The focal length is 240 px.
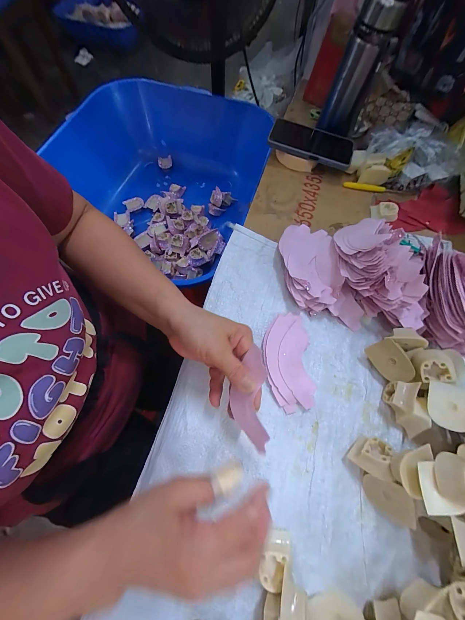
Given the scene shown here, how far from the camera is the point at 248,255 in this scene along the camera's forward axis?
396mm

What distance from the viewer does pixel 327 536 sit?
265 millimetres

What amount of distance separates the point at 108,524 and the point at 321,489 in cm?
22.9

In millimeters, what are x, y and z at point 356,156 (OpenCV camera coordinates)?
(248, -308, 472)

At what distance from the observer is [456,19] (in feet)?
1.158

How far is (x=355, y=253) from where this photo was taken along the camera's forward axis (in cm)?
32.0

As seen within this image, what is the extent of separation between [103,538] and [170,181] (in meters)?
0.826

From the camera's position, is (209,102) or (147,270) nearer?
(147,270)

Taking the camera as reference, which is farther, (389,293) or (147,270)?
(389,293)

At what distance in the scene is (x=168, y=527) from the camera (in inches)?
6.80

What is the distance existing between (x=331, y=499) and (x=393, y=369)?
0.178 metres

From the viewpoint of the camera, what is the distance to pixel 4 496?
0.181 meters

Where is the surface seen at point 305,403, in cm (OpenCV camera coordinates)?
(9.8, 12.4, 31.4)

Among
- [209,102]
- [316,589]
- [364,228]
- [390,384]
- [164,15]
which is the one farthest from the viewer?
[209,102]

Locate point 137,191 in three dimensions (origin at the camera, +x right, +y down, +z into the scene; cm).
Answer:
(-29.2, -36.4, 72.1)

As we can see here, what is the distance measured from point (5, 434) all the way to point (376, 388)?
393 millimetres

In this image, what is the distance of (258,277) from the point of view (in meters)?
0.389

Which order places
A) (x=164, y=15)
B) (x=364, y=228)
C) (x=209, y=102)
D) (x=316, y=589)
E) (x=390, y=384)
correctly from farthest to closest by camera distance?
(x=209, y=102) → (x=164, y=15) → (x=364, y=228) → (x=390, y=384) → (x=316, y=589)

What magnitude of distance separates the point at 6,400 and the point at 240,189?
29.91 inches

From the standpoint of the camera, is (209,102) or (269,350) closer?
(269,350)

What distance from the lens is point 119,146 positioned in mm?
682

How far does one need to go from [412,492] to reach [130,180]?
914 mm

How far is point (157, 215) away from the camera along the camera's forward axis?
685 millimetres
